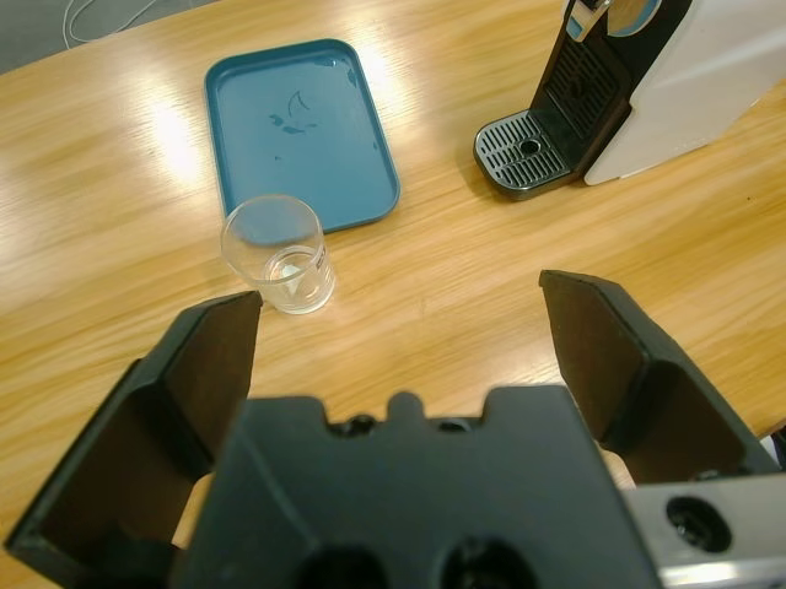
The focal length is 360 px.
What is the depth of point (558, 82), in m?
0.318
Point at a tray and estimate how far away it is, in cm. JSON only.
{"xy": [296, 129], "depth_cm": 38.7}
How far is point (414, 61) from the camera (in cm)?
42.1
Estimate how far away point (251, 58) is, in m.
0.404
